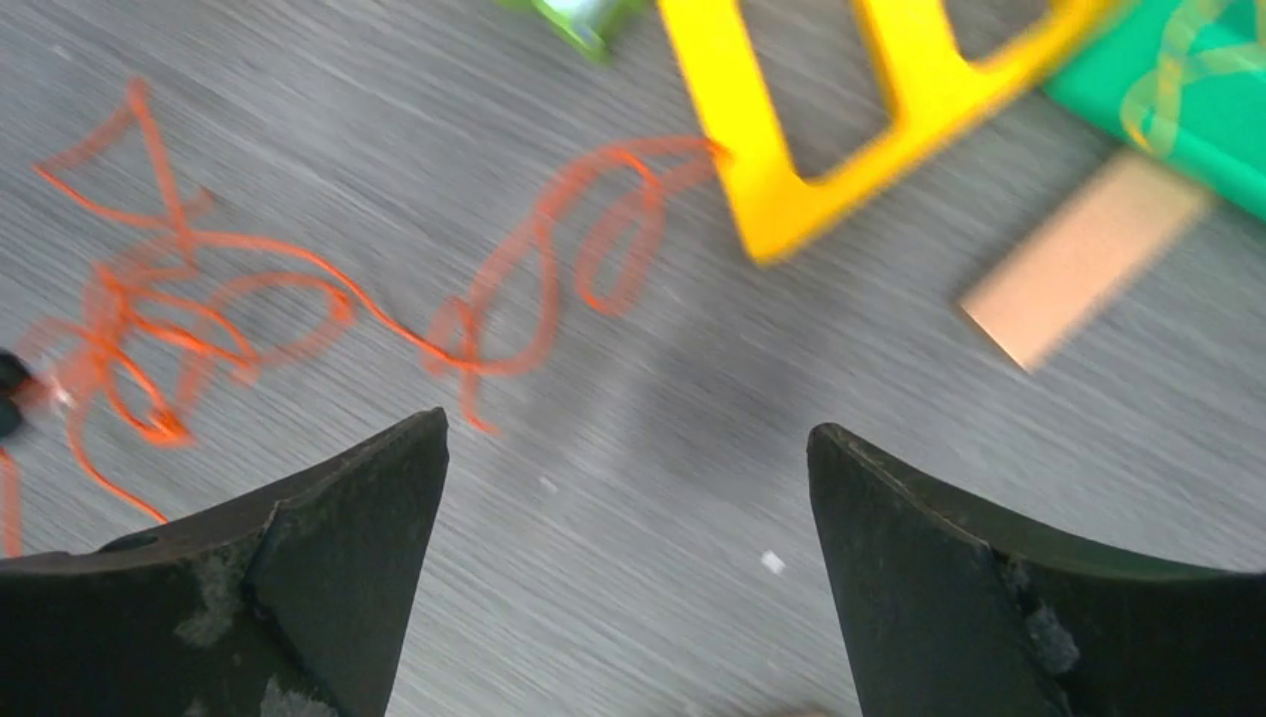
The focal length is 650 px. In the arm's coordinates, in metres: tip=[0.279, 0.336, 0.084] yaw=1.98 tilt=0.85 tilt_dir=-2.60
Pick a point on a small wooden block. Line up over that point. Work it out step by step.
Small wooden block: pixel (1127, 215)
Where the gripper would land: (659, 402)
Offset right in the picture ≈ 0.134 m
Offset up in the picture ≈ 0.056 m
Picture right, in the arm's axes = (cos(yaw), sin(yaw)) = (cos(1.98), sin(1.98)) = (-0.398, 0.917)
Picture up, in the arm's axes = (-sin(yaw), cos(yaw)) = (-0.917, -0.398)
Move = offset right × picture right + offset up × picture up = 0.134 × (-0.398, 0.917) + 0.056 × (-0.917, -0.398) = (-0.105, 0.101) m
Target = tip + move = (0.279, 0.336) + (-0.105, 0.101) = (0.174, 0.437) m
Distance to move = √((-0.105)² + 0.101²) = 0.146 m
Lined up before the move (within 0.02 m)? 0.146 ≥ 0.02, so no
